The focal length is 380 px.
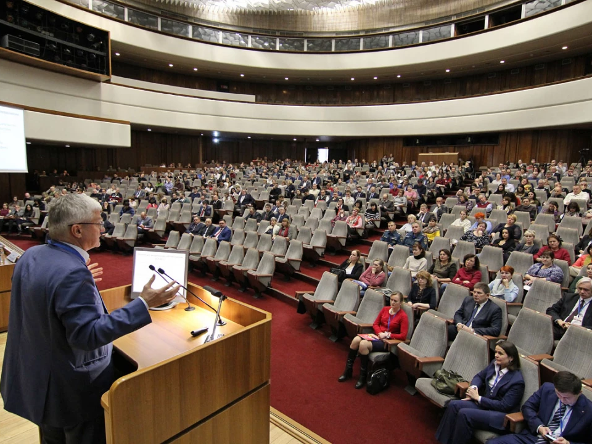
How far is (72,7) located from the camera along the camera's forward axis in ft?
36.6

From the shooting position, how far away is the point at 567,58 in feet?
40.5

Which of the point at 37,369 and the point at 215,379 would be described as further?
the point at 215,379

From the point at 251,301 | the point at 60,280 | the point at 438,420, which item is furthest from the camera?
the point at 251,301

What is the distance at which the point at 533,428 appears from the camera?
2.25m

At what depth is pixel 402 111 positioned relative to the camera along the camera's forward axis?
49.6ft

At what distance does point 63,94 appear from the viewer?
11.0 m

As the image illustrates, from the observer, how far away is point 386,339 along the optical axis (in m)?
3.37

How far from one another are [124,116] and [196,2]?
6.35 metres

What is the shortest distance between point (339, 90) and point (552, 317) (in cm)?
1576

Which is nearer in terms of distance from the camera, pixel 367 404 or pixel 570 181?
pixel 367 404

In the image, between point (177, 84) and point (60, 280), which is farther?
point (177, 84)

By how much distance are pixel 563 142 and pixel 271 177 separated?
29.9 ft

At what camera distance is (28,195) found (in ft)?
31.6

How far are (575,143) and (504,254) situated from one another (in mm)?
9380

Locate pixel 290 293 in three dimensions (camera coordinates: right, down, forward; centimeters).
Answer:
(-9, 101, 539)

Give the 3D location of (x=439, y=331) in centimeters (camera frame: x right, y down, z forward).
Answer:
(120, 92, 322)

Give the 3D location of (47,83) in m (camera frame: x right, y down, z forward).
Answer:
(-6.97, -3.88, 10.55)

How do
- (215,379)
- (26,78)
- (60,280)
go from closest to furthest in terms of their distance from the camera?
(60,280) < (215,379) < (26,78)

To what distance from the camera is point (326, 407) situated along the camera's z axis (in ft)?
9.77

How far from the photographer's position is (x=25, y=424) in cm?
231

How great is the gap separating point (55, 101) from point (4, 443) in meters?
11.1
